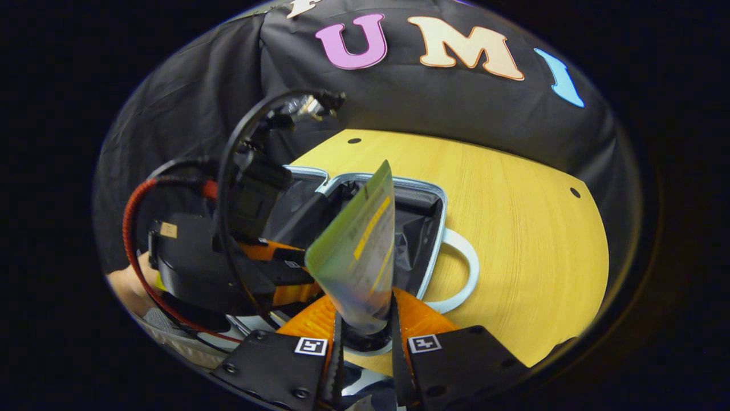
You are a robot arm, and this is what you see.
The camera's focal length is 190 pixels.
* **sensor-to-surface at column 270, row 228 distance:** 13.7in.
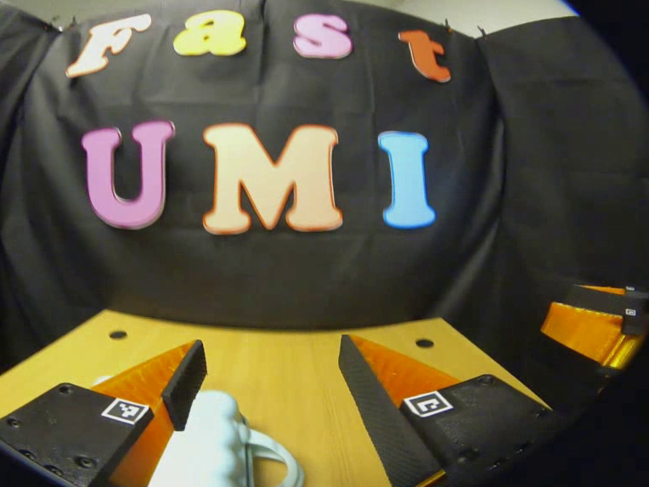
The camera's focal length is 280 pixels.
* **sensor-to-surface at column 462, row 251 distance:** 30.6in.
